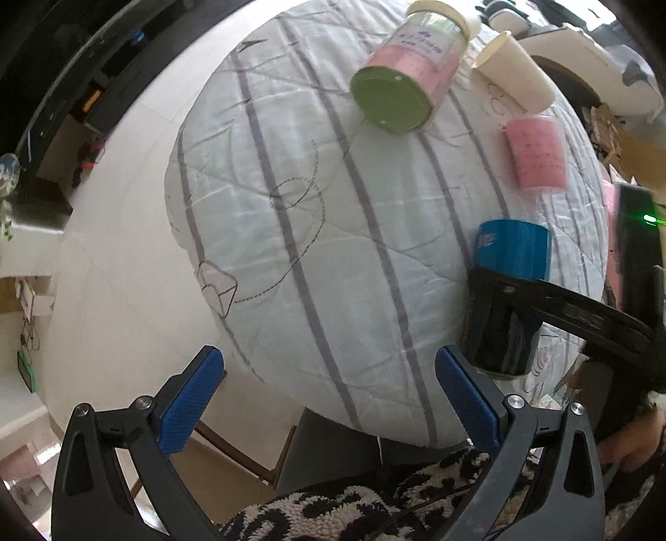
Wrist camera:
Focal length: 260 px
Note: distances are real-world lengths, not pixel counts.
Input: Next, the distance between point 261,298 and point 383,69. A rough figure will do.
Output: 18 centimetres
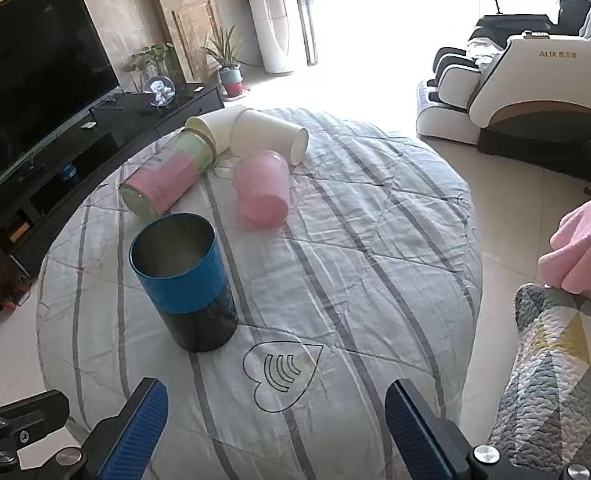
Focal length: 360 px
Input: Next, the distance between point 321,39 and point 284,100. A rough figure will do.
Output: 94 centimetres
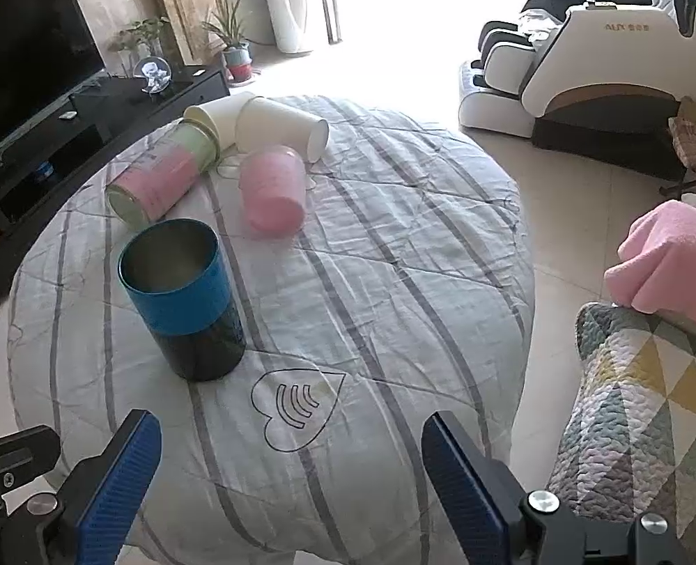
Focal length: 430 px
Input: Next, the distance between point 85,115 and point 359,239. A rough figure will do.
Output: 173 centimetres
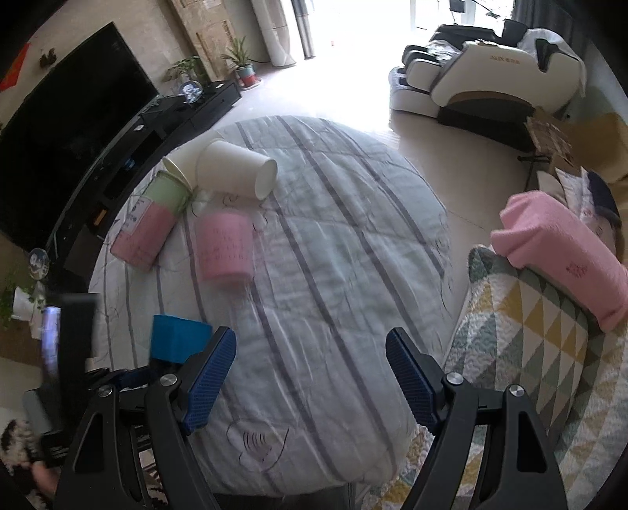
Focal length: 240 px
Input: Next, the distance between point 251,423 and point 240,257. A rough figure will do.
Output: 17 centimetres
